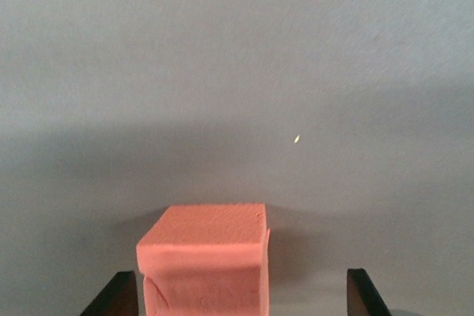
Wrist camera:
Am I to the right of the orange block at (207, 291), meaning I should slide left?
yes

